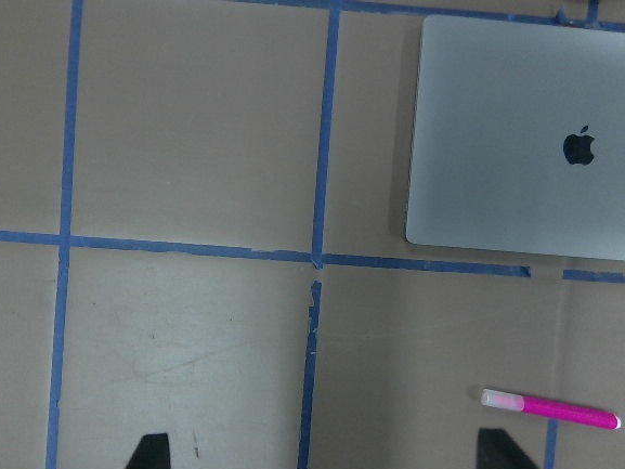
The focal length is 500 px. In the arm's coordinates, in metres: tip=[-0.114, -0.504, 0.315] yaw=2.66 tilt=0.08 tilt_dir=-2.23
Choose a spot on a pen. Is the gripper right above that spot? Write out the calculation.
Pen: at (549, 407)
Going straight down, the gripper lands at: (290, 311)
Offset right in the image: about 0.247 m
Offset up in the image: about -0.092 m
Image right, in the arm's axes = (cos(yaw), sin(yaw)) = (cos(2.66), sin(2.66)) = (-0.886, 0.463)
Image up, in the arm's axes = (-sin(yaw), cos(yaw)) = (-0.463, -0.886)
Move = offset right * image right + offset up * image up = 0.247 * (-0.886, 0.463) + (-0.092) * (-0.463, -0.886) = (-0.176, 0.196) m
Target = tip + move = (-0.114, -0.504) + (-0.176, 0.196) = (-0.290, -0.308) m
Distance to move = sqrt((-0.176)^2 + 0.196^2) = 0.263 m
Lined up (within 0.02 m)? 0.263 >= 0.02, so no
